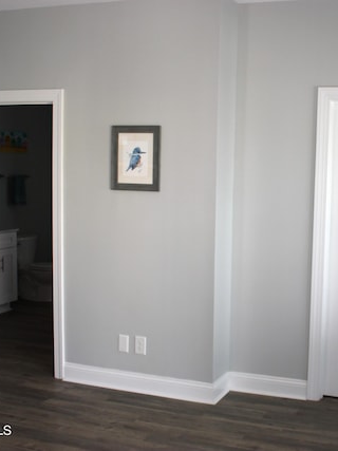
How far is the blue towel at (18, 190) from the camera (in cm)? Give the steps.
Opposite edges: (17, 174), (17, 205)
True span ≈ 35.6 cm
Span in pixels = 205 - 174 = 31 px
Focal length ≈ 600 px
Distance = focal length * true span / span in pixels = 600 * 35.6 / 31 = 689.0 cm
